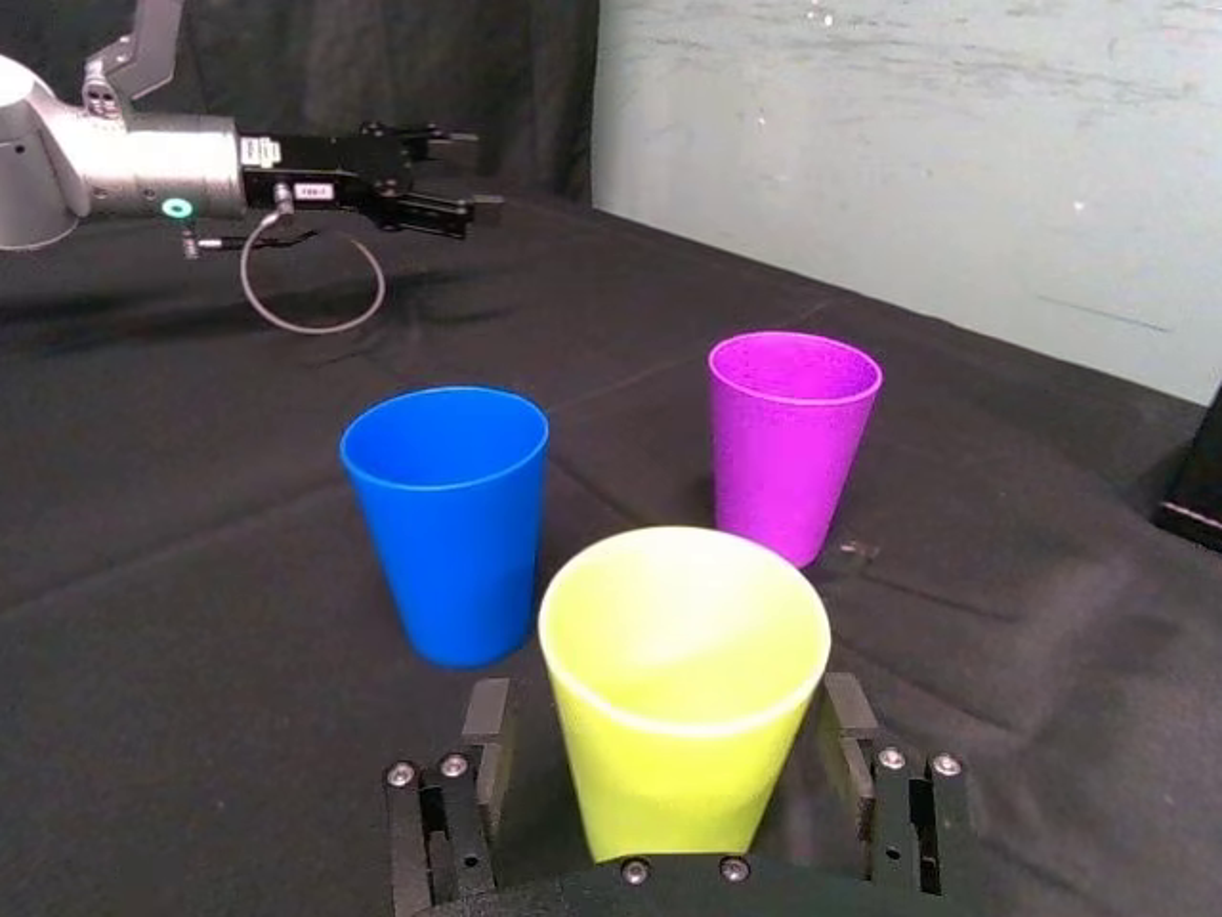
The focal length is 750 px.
[request] Let's figure out how wide the blue cup at (443, 463) is. Use millimetres. Just the number.
[reply] 55
[request] wondering how long the blue cup at (443, 463) is
Use millimetres. Just the number.
[reply] 93
[request] Please determine how far apart the blue cup at (443, 463) and the purple cup at (804, 411) are. Use millimetres. Just the number.
[reply] 128
[request] depth from camera for the purple cup at (804, 411)
Use millimetres. Just the number.
[reply] 255
[request] How far is the blue cup at (443, 463) from me, looking through this camera in millimetres? Just the number.
[reply] 272
